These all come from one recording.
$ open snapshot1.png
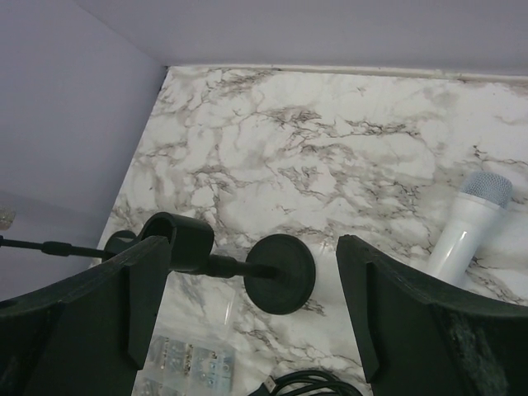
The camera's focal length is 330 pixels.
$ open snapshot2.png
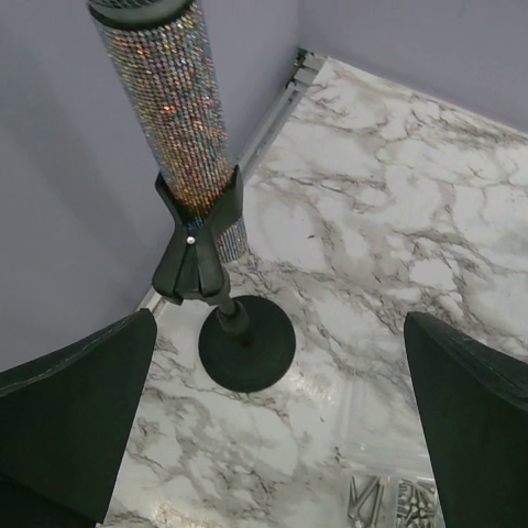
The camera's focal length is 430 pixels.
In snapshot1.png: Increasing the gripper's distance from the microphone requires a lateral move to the left.
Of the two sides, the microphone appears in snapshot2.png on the left.
